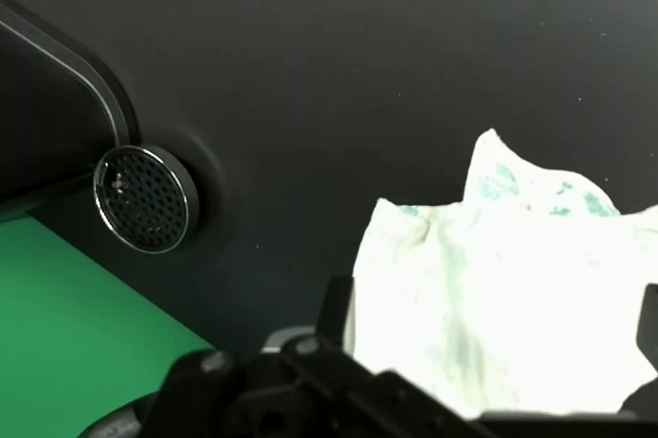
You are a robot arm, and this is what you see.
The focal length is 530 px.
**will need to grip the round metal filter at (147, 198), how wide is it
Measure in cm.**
9.0cm

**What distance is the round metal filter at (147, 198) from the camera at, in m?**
0.427m

